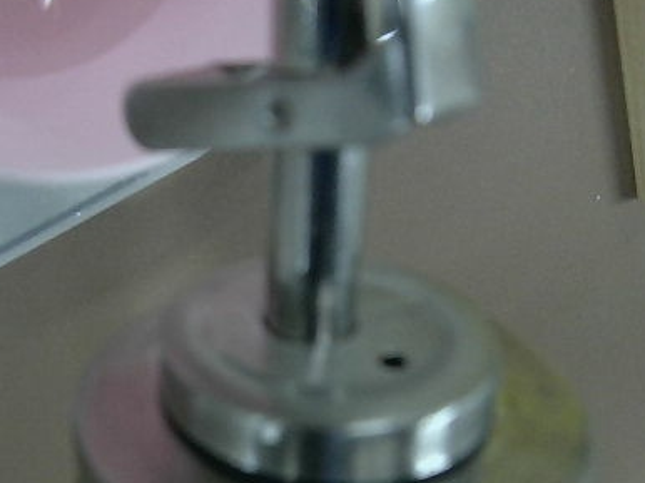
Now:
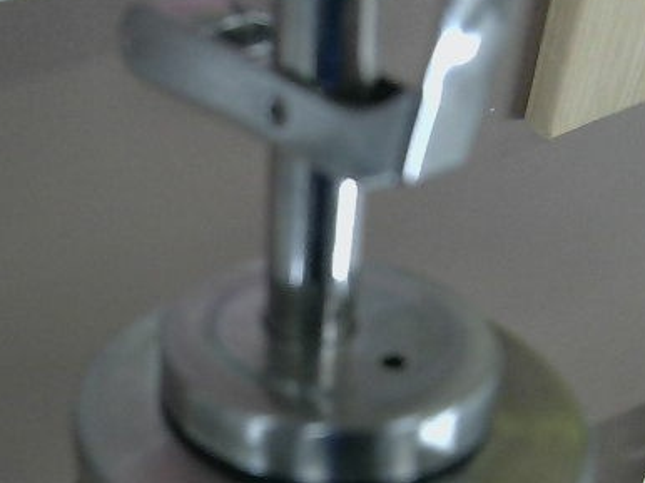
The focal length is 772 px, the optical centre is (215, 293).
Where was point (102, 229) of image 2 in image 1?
hidden
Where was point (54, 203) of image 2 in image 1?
hidden
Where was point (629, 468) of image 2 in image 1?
out of view
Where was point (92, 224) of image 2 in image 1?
hidden
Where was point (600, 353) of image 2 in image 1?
out of view
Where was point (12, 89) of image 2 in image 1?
[103, 303]
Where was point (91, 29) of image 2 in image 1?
[163, 230]
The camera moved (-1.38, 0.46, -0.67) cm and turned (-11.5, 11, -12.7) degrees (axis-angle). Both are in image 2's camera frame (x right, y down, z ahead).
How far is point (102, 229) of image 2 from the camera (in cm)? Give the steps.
In image 1: hidden, so can't triangulate
Depth by eye ≈ 29.0 cm
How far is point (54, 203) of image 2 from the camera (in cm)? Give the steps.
In image 1: hidden, so can't triangulate
Depth by eye ≈ 27.2 cm
